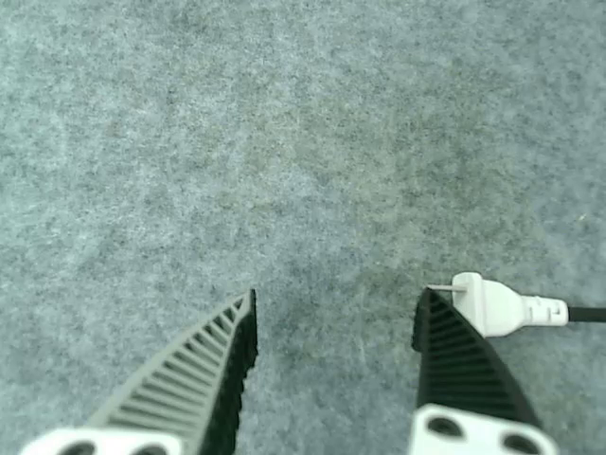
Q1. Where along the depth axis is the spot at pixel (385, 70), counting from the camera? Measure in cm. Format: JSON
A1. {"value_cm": 18.2}

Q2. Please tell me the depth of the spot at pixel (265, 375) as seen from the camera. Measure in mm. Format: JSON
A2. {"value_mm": 150}

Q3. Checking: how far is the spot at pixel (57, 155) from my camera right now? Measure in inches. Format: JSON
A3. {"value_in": 6.5}

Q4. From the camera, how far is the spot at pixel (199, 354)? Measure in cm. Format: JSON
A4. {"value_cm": 10.0}

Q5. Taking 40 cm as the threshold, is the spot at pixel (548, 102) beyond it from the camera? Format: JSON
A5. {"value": false}

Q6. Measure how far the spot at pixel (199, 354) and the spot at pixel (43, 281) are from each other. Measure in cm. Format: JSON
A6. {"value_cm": 8.8}

